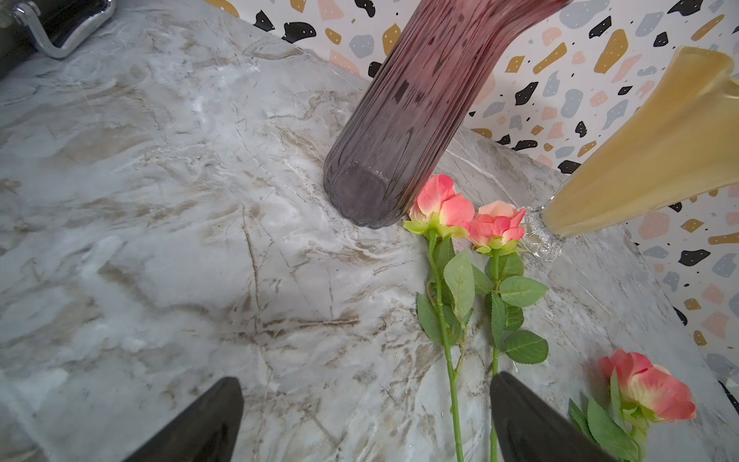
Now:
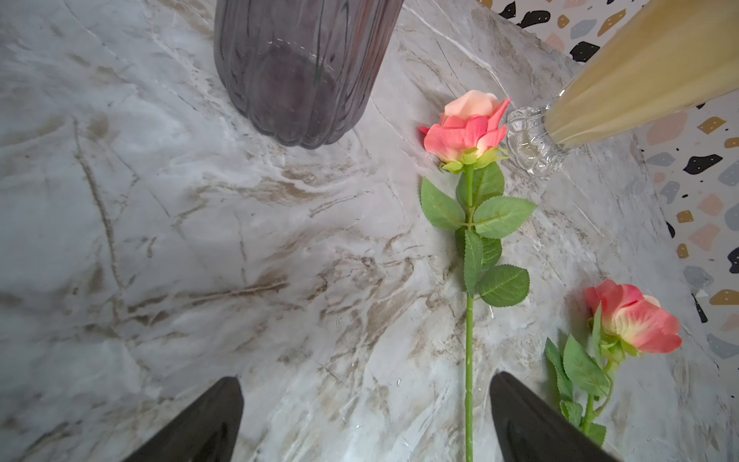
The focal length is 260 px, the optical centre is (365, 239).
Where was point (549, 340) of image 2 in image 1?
[571, 400]
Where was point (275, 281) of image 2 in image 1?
[351, 318]
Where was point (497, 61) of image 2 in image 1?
[499, 173]
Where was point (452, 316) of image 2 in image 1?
[482, 365]
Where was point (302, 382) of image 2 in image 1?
[370, 398]
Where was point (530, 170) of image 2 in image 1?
[536, 253]
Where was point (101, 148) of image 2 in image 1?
[255, 223]
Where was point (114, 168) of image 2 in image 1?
[261, 235]
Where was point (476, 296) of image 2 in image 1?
[502, 352]
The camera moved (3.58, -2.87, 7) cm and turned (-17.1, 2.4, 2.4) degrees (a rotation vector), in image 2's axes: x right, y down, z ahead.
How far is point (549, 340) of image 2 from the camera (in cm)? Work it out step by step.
Same point in image 1: (571, 400)
Lens distortion: small, but non-square pixels can throw off triangulation
Depth by eye ≈ 25.7 cm
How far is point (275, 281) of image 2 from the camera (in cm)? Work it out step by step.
Same point in image 1: (351, 318)
Lens distortion: small
Corrected for the turn = (351, 318) rotated by (17.1, -2.4, -2.4) degrees = (342, 239)
Shift in x = 342 - 275 = 67 px
Pixels from centre = 342 - 365 = -23 px
Depth = (focal length * move right - pixels from centre * move ahead) / shift = (260 * 3.58 - (-23) * 7) / 67 = (930.8 - (-161)) / 67 = 1091.8 / 67 = 16.3 cm
